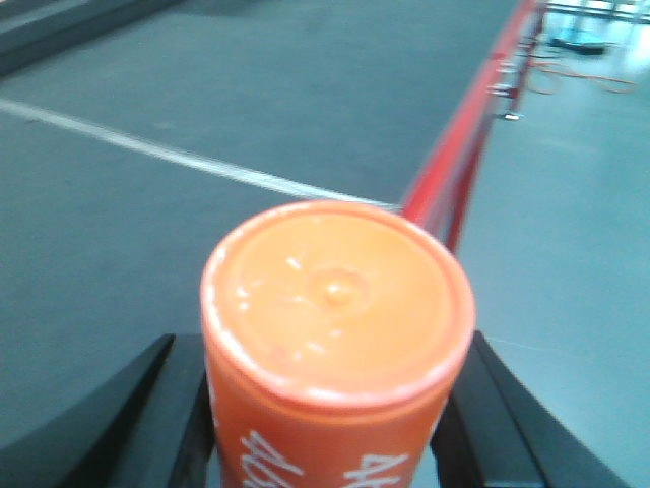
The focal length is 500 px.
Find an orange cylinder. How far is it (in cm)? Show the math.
Position in the image: (338, 305)
Edge pixels: (204, 344), (469, 344)
Size in pixels = 469 − 204 = 265 px
Actual size ≈ 4.5 cm
Depth = focal length × actual size ÷ size in pixels = 500 × 4.5 ÷ 265 = 8.5 cm
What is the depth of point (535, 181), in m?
2.202
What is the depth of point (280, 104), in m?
0.941
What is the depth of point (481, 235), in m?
1.939
